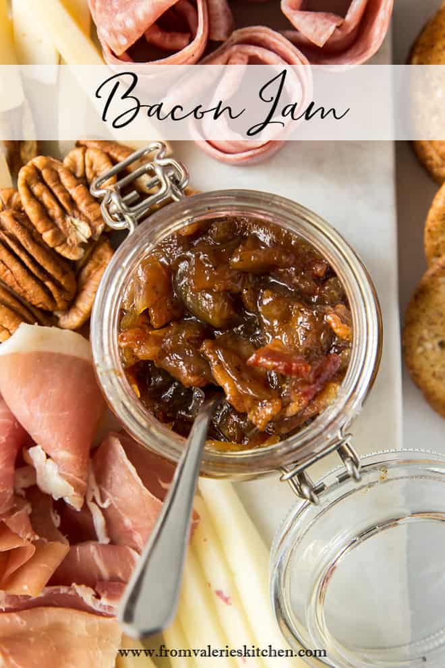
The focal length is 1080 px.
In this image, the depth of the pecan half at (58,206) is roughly 361 millimeters.
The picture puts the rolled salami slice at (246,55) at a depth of 359 millimeters.
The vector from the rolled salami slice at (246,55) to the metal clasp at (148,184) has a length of 55 millimeters.
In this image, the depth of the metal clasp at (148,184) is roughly 348 millimeters.
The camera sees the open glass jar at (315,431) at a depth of 313 millimeters.
